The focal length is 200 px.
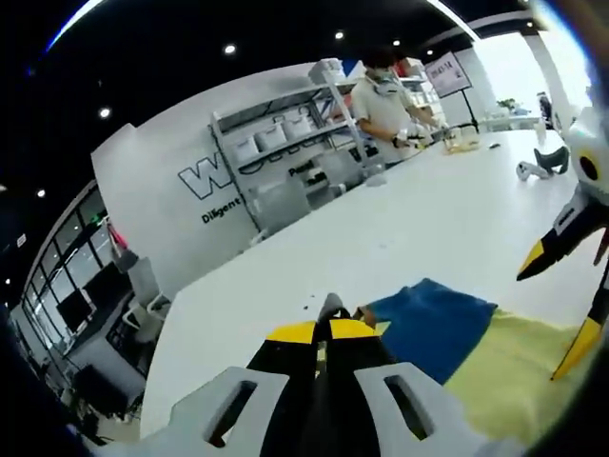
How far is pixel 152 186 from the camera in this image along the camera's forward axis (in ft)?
6.179

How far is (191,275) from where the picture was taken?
2178mm

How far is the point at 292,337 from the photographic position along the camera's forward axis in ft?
0.267

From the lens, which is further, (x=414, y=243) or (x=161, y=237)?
(x=161, y=237)

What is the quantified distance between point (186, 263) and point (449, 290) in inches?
102.26

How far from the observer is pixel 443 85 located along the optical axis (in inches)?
50.24

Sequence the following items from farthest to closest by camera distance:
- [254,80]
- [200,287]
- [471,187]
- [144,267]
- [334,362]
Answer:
[254,80] → [144,267] → [200,287] → [471,187] → [334,362]

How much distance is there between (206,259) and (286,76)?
9.561ft

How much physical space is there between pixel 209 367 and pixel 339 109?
302.8 centimetres

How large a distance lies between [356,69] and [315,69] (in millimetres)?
1278

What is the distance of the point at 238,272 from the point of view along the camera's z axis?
0.707 metres

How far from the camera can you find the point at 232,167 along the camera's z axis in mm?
1792

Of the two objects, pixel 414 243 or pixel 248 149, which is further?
pixel 248 149

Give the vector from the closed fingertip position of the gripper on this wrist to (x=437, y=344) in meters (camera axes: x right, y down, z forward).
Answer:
(0.163, 0.095, 0.060)

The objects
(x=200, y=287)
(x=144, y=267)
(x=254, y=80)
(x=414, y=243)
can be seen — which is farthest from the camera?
(x=254, y=80)

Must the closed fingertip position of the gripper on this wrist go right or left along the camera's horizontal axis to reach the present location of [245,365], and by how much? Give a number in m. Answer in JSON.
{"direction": "left", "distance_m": 0.112}

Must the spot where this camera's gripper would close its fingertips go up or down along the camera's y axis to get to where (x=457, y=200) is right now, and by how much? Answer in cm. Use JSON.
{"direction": "up", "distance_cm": 13.2}

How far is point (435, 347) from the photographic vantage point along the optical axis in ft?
0.600

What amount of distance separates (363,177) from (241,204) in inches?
60.52

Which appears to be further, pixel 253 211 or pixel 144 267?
pixel 253 211

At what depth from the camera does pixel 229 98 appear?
2.193 m

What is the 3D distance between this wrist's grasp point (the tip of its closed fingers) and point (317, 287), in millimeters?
317

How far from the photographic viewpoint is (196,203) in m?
2.209

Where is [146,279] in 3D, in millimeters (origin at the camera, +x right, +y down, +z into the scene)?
(-1524, 476, 1385)

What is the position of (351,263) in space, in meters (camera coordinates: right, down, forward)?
(0.098, 0.081, 0.459)

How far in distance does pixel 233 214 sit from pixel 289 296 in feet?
7.269

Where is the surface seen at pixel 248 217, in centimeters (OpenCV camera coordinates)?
(-77.5, -13.9, 251.2)
